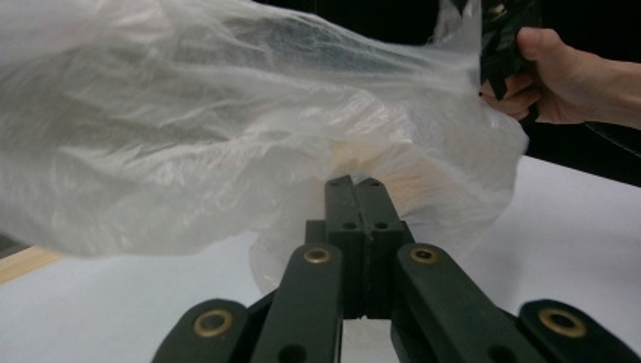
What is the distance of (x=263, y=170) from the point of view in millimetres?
132

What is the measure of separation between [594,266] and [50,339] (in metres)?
0.506

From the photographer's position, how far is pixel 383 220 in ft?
0.279

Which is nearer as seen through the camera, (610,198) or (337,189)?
(337,189)

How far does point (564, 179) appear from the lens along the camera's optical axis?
0.484 meters

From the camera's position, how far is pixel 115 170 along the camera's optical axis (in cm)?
12.9

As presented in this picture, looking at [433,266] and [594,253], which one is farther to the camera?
[594,253]

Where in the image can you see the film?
(227, 152)

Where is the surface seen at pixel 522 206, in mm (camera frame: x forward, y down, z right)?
(423, 32, 262)

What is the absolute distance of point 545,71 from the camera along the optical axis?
0.258m

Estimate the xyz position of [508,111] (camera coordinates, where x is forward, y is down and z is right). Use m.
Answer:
(0.302, -0.065, 0.174)

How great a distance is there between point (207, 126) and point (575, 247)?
41.0 centimetres

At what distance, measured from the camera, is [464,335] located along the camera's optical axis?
49mm

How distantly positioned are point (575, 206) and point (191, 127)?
1.597 feet

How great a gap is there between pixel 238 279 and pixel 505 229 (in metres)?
0.308

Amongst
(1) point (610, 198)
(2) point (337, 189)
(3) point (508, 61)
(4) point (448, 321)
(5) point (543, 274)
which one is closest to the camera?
(4) point (448, 321)

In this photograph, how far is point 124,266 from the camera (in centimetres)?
32.3

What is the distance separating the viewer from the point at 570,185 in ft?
1.536
